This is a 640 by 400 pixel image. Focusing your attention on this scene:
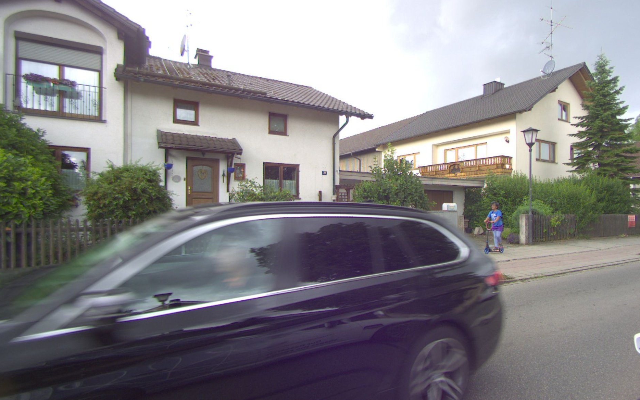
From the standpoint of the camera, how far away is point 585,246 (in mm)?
11680

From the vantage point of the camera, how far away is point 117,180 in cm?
663

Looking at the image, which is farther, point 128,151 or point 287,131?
point 287,131

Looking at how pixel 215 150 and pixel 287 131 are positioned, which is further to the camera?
pixel 287 131

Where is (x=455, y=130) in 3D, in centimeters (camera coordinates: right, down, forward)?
(951, -468, 2349)

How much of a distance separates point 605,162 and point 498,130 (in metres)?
5.87

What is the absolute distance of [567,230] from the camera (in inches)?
569

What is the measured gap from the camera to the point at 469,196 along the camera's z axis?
19.3m

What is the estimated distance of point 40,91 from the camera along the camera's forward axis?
9.49m

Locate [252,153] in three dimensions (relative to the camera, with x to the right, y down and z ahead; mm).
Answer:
(-2414, -1590, 12104)

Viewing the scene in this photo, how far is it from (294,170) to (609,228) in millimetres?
15549

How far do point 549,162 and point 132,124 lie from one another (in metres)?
23.9

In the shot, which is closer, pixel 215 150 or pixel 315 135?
pixel 215 150

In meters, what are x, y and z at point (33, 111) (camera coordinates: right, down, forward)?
(-7.72, -2.28, 9.20)

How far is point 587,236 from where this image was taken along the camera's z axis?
47.6ft

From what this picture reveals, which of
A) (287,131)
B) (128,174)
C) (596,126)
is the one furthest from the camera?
(596,126)

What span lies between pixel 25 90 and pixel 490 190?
19328 mm

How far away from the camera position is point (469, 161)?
23458 millimetres

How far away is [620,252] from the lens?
10.7m

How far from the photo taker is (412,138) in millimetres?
27125

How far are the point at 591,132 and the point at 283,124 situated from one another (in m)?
18.4

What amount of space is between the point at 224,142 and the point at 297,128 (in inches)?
120

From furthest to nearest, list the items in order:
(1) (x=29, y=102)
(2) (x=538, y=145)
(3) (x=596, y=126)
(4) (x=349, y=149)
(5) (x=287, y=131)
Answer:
1. (4) (x=349, y=149)
2. (2) (x=538, y=145)
3. (3) (x=596, y=126)
4. (5) (x=287, y=131)
5. (1) (x=29, y=102)
